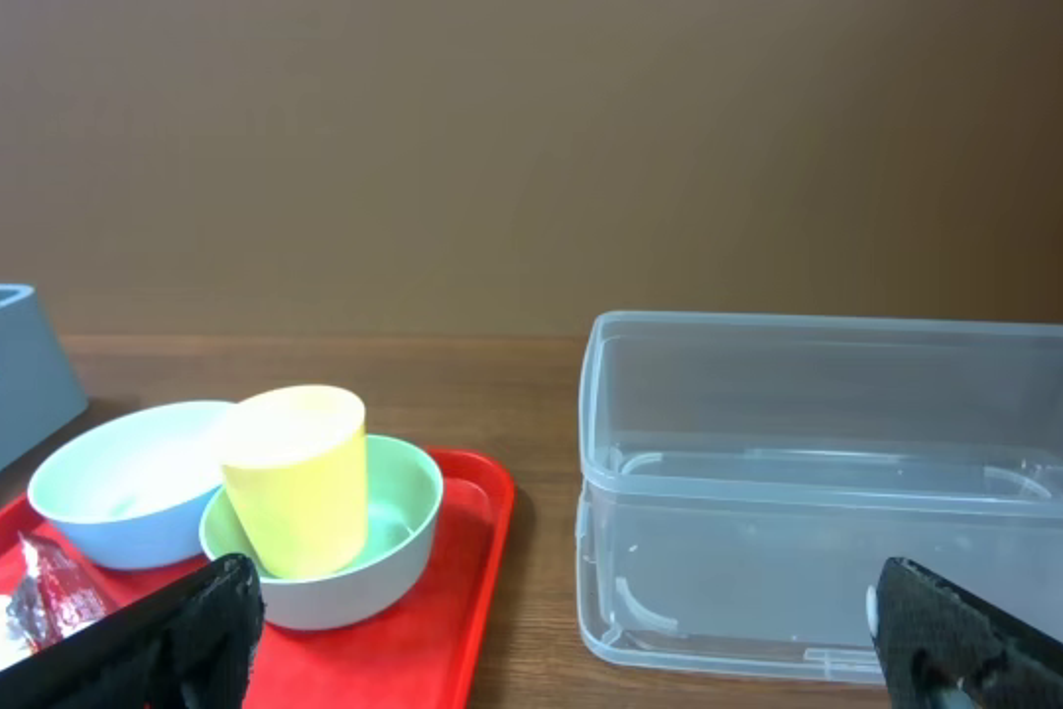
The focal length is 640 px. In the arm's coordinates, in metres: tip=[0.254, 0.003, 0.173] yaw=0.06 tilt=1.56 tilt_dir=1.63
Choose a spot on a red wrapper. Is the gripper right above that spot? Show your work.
Red wrapper: pixel (58, 603)
Spot straight below the gripper: below the picture
Gap right in the picture ≈ -0.234 m
Gap up in the picture ≈ 0.140 m
Picture right, in the arm's axes = (cos(yaw), sin(yaw)) = (cos(0.06), sin(0.06)) = (0.998, 0.060)
Picture up, in the arm's axes = (-sin(yaw), cos(yaw)) = (-0.060, 0.998)
Move = gap right × picture right + gap up × picture up = -0.234 × (0.998, 0.060) + 0.140 × (-0.060, 0.998) = (-0.242, 0.126) m
Goal = tip + move = (0.254, 0.003) + (-0.242, 0.126) = (0.012, 0.129) m
Distance to move = √((-0.242)² + 0.126²) = 0.273 m
Lined up (within 0.02 m)? 0.273 ≥ 0.02, so no
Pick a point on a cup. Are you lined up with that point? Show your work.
Cup: pixel (290, 444)
Spot straight below the gripper: below the picture
Gap right in the picture ≈ -0.132 m
Gap up in the picture ≈ 0.183 m
Picture right, in the arm's axes = (cos(yaw), sin(yaw)) = (cos(0.06), sin(0.06)) = (0.998, 0.060)
Picture up, in the arm's axes = (-sin(yaw), cos(yaw)) = (-0.060, 0.998)
Move = gap right × picture right + gap up × picture up = -0.132 × (0.998, 0.060) + 0.183 × (-0.060, 0.998) = (-0.143, 0.175) m
Goal = tip + move = (0.254, 0.003) + (-0.143, 0.175) = (0.111, 0.178) m
Distance to move = √((-0.143)² + 0.175²) = 0.226 m
Lined up (within 0.02 m)? 0.226 ≥ 0.02, so no
